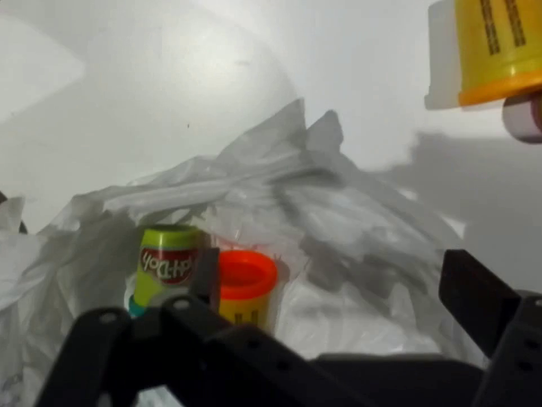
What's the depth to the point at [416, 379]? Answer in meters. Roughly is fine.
0.09 m
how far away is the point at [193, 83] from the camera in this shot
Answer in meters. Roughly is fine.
0.26 m
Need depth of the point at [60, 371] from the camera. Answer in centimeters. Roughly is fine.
9 cm
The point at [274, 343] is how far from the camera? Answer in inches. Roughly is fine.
4 in
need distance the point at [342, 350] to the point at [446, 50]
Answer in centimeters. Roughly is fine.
20 cm
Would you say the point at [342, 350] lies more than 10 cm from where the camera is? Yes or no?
yes
